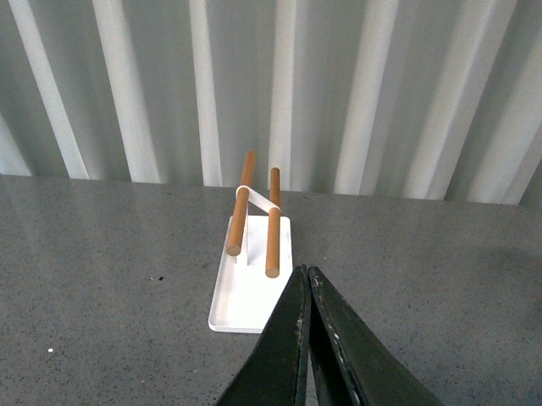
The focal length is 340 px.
Operator: Tell me how far into the scene point column 537, row 320 sits, measured from the camera. In inches, please.
Robot: 17.9 in
Operator: Does the gap between the lens and the desktop at column 102, row 271 exceed 40 in?
Robot: nope
Operator: Which of point column 456, row 79 or point column 142, row 160 is the shorter distance from the camera?
Robot: point column 456, row 79
Operator: What's the range from the camera to point column 54, row 215? In inches, please.
Robot: 24.1 in
Operator: In this photo, does point column 163, row 328 lie less than 20 in from the point the shot was taken from?
Robot: yep
Operator: What distance separates point column 54, row 215 from the desktop at column 102, row 271? In inches, please.
Robot: 8.1 in
